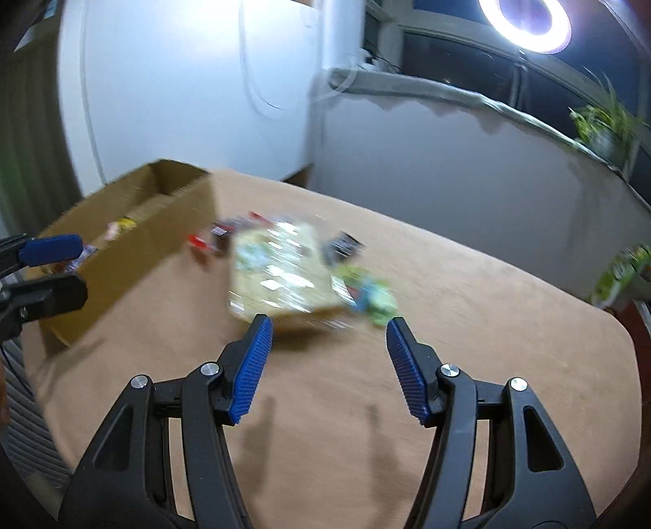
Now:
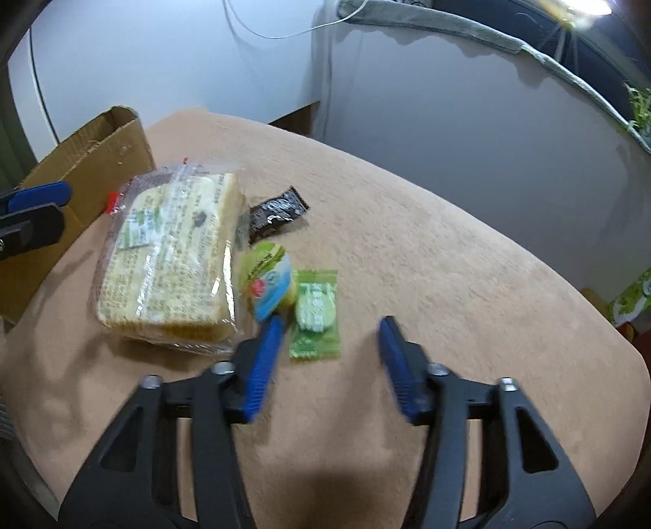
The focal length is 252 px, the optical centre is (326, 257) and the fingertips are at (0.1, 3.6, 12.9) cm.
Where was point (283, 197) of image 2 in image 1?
[340, 239]
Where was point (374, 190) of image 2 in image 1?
[393, 232]
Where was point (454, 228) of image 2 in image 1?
[449, 252]
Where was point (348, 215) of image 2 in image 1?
[383, 249]
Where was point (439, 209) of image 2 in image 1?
[435, 240]
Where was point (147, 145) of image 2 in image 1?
[215, 198]
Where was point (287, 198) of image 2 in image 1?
[343, 239]
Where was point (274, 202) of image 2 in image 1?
[336, 241]
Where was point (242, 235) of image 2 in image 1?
[329, 261]
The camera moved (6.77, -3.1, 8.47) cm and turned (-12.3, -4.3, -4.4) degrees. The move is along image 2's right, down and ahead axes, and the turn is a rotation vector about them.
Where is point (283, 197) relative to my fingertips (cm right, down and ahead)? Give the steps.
Match in image 1: (340, 239)
Lens distortion: small
Corrected for the turn = (340, 239) rotated by (12.3, 4.3, 4.4) degrees = (364, 185)
Disparity in x = 364 - 283 = 81 px
Pixels from centre = 364 - 326 = 38 px
Depth = (focal length · move right - pixels from centre · move ahead) / disparity = (252 · 6.77 - 38 · 8.47) / 81 = (1706.04 - 321.86) / 81 = 1384.18 / 81 = 17.1 cm
Right of the camera = (x - centre x) · depth / focal length = (283 - 326) · 17.1 / 252 = -2.9 cm
Down from the camera = (y - centre y) · depth / focal length = (197 - 257) · 17.1 / 252 = -4.1 cm
Offset = (right, down, depth) - fingertips = (-2.9, -4.1, 17.1) - (0.1, 3.6, 12.9) = (-3.0, -7.7, 4.2) cm
Between the fingers? no
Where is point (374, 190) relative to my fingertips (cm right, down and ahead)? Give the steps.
Match in image 1: (393, 232)
Lens distortion: small
Corrected for the turn = (393, 232) rotated by (12.3, 4.3, 4.4) degrees = (421, 180)
Disparity in x = 421 - 374 = 47 px
Pixels from centre = 421 - 326 = 95 px
Depth = (focal length · move right - pixels from centre · move ahead) / disparity = (252 · 6.77 - 95 · 8.47) / 47 = (1706.04 - 804.65) / 47 = 901.39 / 47 = 19.2 cm
Right of the camera ≈ 3.8 cm
Down from the camera ≈ -5.3 cm
Offset = (right, down, depth) - fingertips = (3.8, -5.3, 19.2) - (0.1, 3.6, 12.9) = (3.7, -8.9, 6.3) cm
Between the fingers? no
